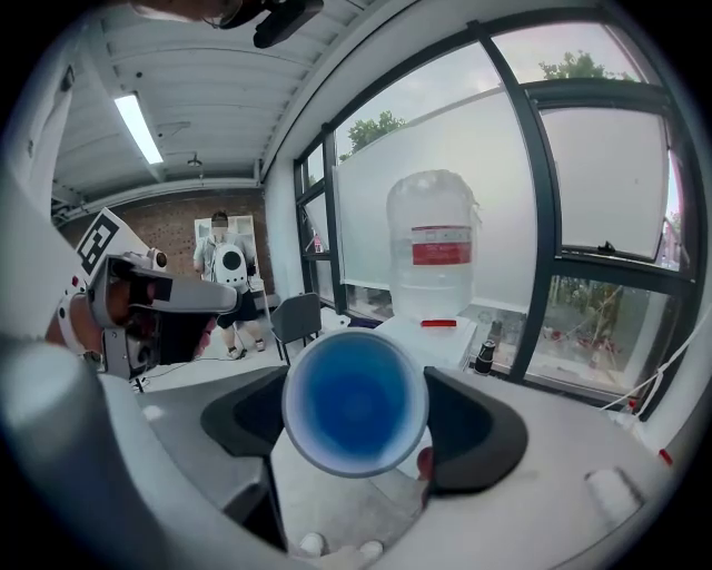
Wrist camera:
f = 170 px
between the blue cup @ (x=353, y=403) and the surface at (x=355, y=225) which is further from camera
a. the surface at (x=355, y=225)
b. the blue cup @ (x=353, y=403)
a
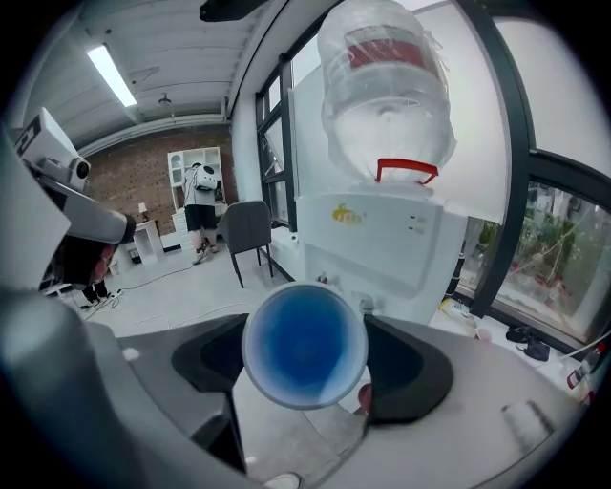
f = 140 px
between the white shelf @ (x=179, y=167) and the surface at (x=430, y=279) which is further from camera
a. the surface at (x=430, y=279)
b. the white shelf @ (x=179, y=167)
b
